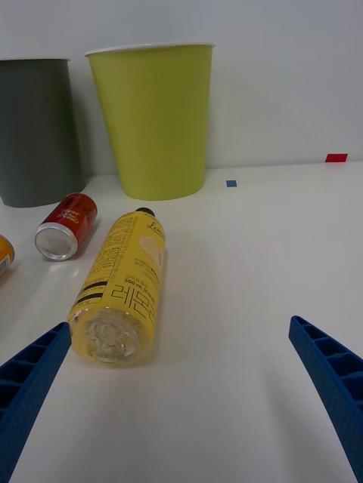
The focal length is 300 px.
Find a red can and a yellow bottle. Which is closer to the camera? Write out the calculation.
Red can: at (66, 225), depth ≈ 35.8 cm
Yellow bottle: at (125, 287), depth ≈ 21.5 cm
Depths: 21.5 < 35.8
Closer: yellow bottle
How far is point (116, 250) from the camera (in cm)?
25.9
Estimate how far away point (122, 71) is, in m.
0.413
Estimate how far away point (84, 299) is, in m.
0.210
